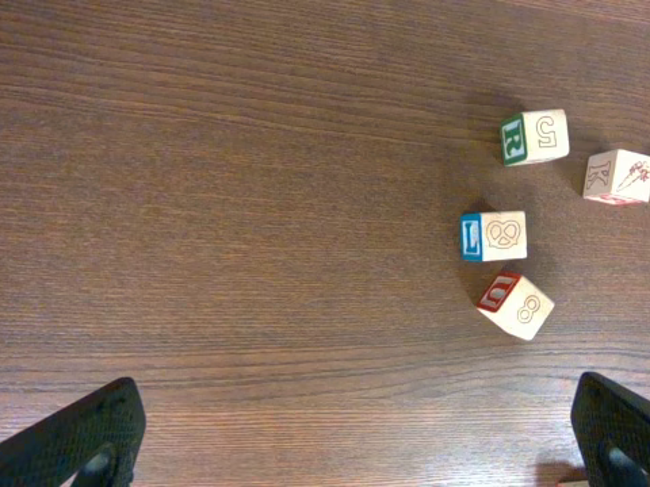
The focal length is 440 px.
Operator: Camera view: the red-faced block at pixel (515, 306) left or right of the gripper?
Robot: Hmm, right.
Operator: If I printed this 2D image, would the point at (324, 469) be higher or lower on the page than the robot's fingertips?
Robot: The point at (324, 469) is lower in the 2D image.
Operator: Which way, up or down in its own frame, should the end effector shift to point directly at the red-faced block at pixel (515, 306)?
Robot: Move down.
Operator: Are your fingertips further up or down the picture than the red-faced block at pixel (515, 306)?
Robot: In the picture, the fingertips appear further down.
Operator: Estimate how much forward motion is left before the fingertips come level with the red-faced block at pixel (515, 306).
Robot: Close to 15.9 centimetres.
